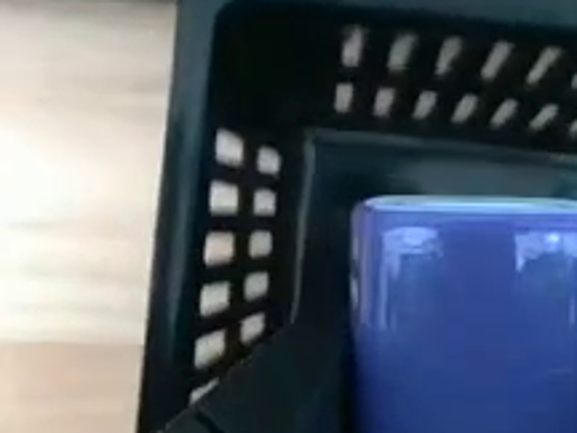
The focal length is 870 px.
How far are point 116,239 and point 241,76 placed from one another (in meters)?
0.053

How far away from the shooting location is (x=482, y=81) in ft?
0.432

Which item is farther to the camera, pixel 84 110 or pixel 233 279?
pixel 84 110

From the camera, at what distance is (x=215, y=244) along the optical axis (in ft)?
0.411

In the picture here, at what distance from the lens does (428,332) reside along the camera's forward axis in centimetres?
9.2

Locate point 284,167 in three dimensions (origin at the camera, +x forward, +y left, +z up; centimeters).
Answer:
(15.4, 0.0, 0.9)

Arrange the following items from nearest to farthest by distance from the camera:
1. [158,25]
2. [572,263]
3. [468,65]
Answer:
1. [572,263]
2. [468,65]
3. [158,25]

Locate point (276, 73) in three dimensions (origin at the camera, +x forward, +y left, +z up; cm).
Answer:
(13.3, 0.1, 2.2)

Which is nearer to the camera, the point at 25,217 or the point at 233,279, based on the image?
the point at 233,279

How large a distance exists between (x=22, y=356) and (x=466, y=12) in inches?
4.03

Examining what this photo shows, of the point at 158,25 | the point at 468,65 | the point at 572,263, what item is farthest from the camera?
the point at 158,25

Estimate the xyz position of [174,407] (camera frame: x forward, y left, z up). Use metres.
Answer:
(0.110, 0.014, -0.024)

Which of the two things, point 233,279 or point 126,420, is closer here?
point 233,279

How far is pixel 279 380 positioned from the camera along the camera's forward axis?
0.082m

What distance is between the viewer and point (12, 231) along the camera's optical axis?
16.4 cm

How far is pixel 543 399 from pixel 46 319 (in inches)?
4.02

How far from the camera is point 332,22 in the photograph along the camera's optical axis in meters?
0.117

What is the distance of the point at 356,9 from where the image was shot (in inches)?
4.43

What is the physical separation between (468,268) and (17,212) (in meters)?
0.100

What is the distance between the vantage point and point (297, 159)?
157 millimetres

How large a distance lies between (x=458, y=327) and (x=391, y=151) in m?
0.071

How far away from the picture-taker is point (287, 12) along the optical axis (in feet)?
0.376

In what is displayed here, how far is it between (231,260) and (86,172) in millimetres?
49
